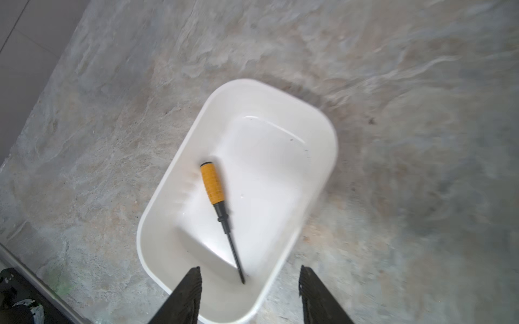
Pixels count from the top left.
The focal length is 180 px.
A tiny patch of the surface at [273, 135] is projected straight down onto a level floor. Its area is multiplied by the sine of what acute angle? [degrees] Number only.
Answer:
88
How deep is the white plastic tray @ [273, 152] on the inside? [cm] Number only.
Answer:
5.6
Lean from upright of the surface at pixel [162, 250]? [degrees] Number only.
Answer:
17
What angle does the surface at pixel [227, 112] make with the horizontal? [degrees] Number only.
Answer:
78
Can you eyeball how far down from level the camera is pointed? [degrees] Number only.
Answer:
75
